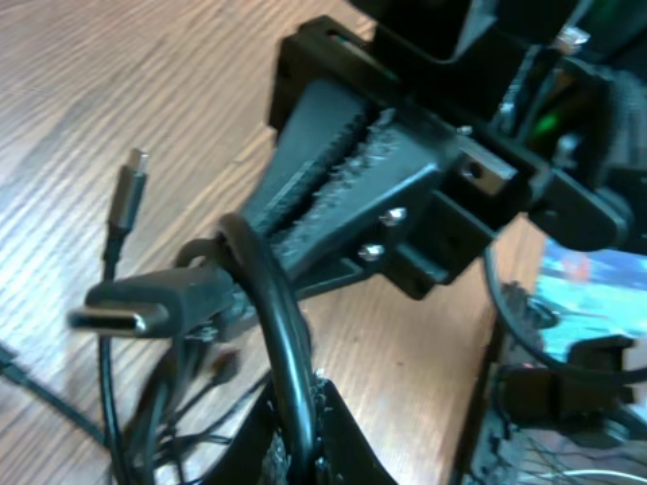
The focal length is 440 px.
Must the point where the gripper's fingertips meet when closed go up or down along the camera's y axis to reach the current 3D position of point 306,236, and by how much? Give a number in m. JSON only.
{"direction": "up", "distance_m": 0.036}

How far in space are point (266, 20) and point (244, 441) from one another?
505 millimetres

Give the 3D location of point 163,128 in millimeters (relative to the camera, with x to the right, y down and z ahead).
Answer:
(-141, -100, 380)

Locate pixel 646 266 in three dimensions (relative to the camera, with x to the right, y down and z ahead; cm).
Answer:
(72.0, 5.3, 99.6)

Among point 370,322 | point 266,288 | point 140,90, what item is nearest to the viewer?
point 266,288

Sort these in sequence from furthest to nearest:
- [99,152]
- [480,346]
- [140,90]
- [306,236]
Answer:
[480,346] > [140,90] > [99,152] > [306,236]

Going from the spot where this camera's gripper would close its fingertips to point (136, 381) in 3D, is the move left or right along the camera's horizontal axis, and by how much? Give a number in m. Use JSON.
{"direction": "left", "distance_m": 0.131}

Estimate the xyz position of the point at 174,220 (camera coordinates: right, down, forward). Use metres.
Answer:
(-0.125, -0.019, 0.363)

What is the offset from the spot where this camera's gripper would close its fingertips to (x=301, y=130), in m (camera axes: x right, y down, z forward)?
(-0.002, -0.068, 0.038)

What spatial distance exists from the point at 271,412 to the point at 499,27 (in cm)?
10.7

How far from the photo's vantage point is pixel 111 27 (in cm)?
37.7

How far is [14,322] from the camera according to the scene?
0.280 metres

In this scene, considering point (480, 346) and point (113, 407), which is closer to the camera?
point (113, 407)

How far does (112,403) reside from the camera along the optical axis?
28.8 centimetres

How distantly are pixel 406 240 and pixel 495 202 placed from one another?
35 millimetres

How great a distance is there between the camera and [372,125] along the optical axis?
0.453 feet

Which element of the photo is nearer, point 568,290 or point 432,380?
point 432,380

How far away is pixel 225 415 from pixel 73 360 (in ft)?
0.393

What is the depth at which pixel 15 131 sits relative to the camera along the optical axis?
312mm

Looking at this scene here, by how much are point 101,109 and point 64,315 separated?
170 millimetres

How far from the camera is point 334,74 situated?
0.141m

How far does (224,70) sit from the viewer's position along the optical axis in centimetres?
43.3

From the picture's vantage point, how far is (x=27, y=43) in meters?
0.334

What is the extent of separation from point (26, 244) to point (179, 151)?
14.3 cm

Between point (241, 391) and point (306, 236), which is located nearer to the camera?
point (306, 236)

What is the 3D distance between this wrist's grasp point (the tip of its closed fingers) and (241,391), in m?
0.281

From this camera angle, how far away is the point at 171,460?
0.310 m
